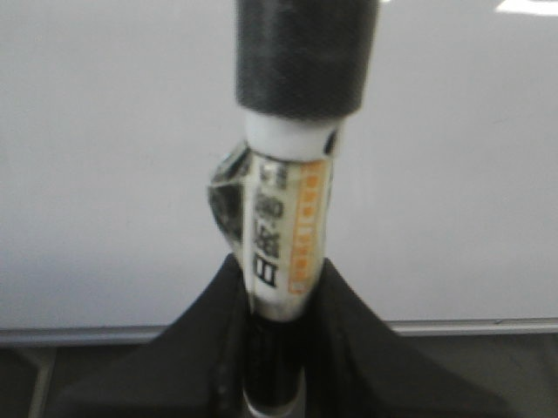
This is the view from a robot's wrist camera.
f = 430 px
Q1. Compute the norm of the vector from the spot at (x=407, y=17) to the spot at (x=93, y=225). In centimeters, please. Just the number.
A1. 26.9

Q2. I need the actual distance from the spot at (x=221, y=202) to the spot at (x=245, y=305), not the on-screen one. In centimeters, please. Just the number.
A2. 2.4

Q3. Say the depth of the spot at (x=332, y=116). In centimeters, please. Just the number.
A3. 7.3

Q4. Is the spot at (x=215, y=283) less than 21 cm away from where the picture was taken? (Y/N)
A4. Y

Q5. Which is the closer of the two, the spot at (x=245, y=305) or the spot at (x=407, y=17)?
A5. spot at (x=245, y=305)

